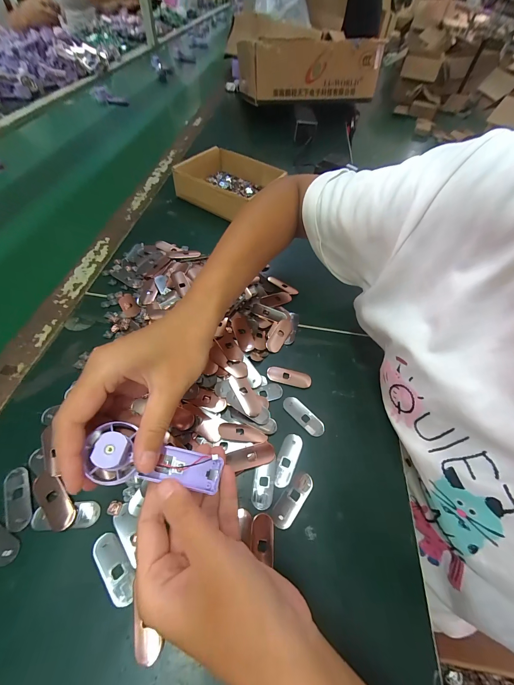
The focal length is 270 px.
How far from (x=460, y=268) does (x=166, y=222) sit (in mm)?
431

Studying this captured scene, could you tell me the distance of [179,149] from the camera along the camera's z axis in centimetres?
65.7

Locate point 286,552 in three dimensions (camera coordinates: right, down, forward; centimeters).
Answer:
(2.4, 16.7, 21.9)

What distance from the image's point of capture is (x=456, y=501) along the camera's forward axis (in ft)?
0.721

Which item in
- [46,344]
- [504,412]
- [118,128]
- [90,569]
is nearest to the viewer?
[504,412]

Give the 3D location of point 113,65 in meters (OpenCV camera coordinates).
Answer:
(-0.557, -1.081, 1.068)

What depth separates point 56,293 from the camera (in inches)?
14.44

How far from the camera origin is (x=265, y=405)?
29.1 centimetres

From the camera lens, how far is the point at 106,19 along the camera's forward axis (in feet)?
4.089

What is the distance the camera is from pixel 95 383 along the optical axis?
0.167 meters

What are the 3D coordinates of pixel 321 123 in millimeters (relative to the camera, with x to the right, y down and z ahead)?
(195, -660, 825)

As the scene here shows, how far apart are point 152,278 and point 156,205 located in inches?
7.85

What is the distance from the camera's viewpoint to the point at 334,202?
0.908 ft

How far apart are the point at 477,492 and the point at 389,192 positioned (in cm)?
24.3

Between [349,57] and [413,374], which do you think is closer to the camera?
[413,374]

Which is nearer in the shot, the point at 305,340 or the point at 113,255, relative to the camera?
the point at 305,340

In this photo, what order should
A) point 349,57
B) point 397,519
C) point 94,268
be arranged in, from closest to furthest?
point 397,519 < point 94,268 < point 349,57

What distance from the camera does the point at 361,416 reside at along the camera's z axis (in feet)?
0.967

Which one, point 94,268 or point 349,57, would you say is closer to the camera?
point 94,268

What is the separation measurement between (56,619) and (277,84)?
1101 millimetres

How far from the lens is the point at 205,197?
477mm

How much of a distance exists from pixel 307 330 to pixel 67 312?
1.013ft

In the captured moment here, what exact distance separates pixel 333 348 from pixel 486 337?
0.540ft
